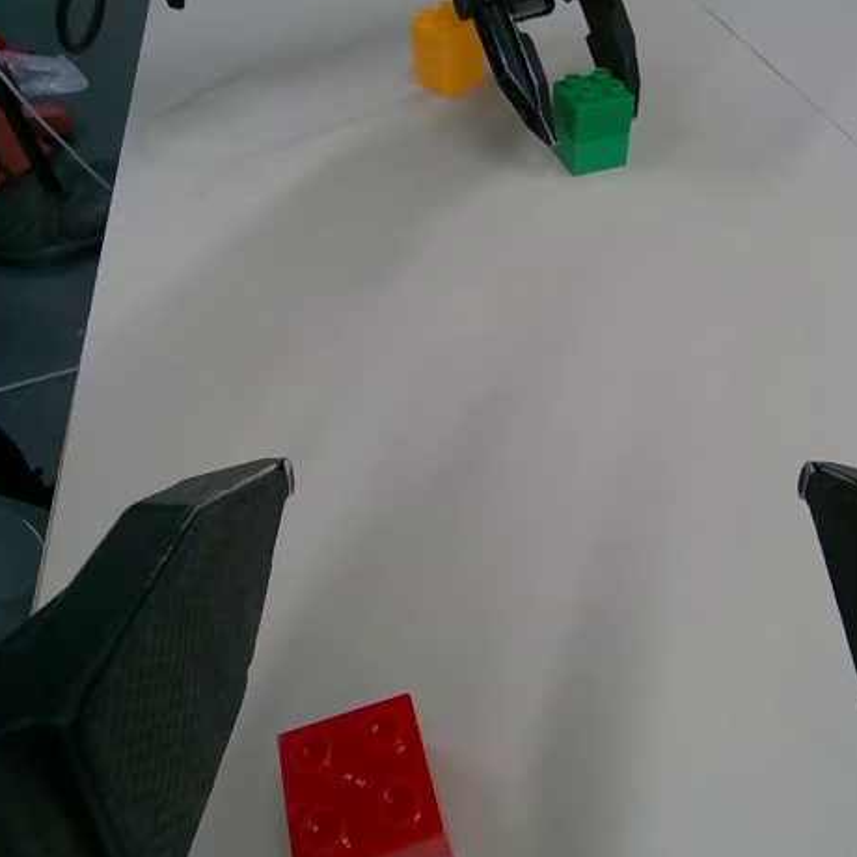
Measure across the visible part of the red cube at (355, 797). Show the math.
True size: about 3.0 cm
Endpoints: (287, 815), (431, 777)
Size in pixels = sqrt((431 - 287)^2 + (815 - 777)^2) = 149 px
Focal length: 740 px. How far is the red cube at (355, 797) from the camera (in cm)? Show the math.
Distance = focal length * true size / size in pixels = 740 * 3.0 / 149 = 14.9 cm
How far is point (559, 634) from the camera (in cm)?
21.2
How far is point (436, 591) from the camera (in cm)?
22.3
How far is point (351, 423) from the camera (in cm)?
26.9
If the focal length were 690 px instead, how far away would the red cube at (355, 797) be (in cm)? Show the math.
Distance = focal length * true size / size in pixels = 690 * 3.0 / 149 = 13.9 cm
